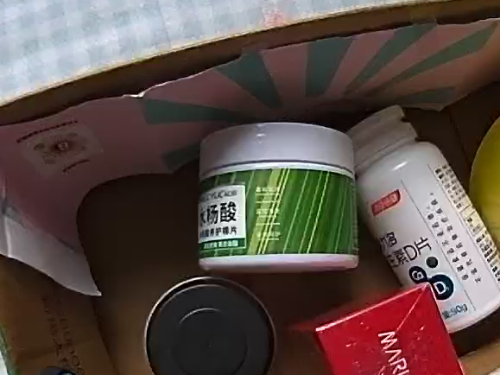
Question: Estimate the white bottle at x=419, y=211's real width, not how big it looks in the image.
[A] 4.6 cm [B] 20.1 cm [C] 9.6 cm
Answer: A

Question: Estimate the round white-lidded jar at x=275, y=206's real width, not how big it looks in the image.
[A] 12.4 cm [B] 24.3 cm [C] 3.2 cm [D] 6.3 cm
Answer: D

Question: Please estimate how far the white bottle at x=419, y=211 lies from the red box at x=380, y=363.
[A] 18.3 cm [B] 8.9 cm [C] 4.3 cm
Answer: B

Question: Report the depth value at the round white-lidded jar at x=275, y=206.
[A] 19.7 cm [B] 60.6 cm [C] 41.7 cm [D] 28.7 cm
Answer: A

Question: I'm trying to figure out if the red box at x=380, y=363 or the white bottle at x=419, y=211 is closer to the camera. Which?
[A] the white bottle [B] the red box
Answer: B

